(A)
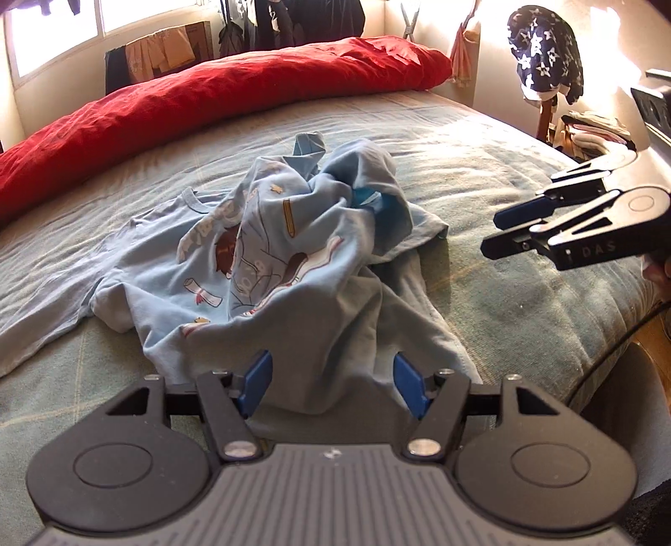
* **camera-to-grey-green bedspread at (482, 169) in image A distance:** 435 mm
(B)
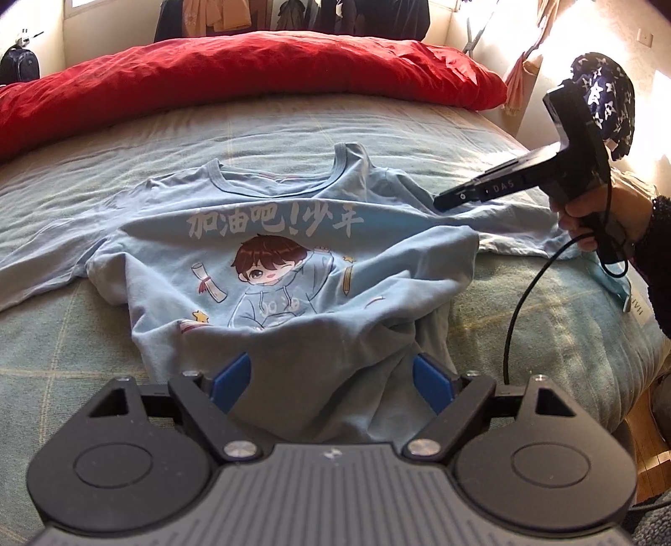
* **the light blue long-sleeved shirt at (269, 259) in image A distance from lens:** 234 mm
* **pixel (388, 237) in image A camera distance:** 229 mm
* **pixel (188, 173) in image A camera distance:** 476 mm
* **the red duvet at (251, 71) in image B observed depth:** 559 mm
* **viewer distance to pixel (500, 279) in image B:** 292 mm
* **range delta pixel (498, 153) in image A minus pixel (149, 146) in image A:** -94 mm
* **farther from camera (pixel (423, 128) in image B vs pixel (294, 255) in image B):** Pixel (423, 128) in image B
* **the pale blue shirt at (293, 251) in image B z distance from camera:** 285 mm
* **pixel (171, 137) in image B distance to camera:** 464 mm
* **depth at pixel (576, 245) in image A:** 134 mm
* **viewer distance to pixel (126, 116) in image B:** 515 mm
